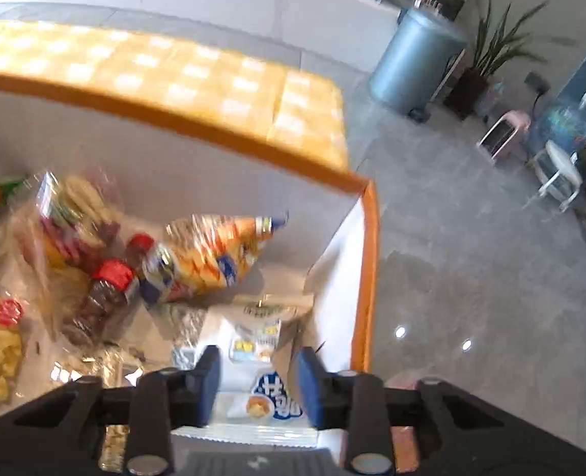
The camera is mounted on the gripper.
> Could you figure out which of the surface at [487, 387] and the surface at [221, 208] is farther away?
surface at [487, 387]
> What depth does the camera see the surface at [495, 42] at (inches)? Leave out the unit.
52.4
> Need depth of the surface at [470, 79] from the camera. I need it in inches. Leave out the unit.
56.9
> How much distance separates the camera from the surface at [73, 109] (inches)? Leave out the unit.
7.9
> What's the depth of the surface at [101, 84] in this frame (inches)? Leave out the unit.
14.2
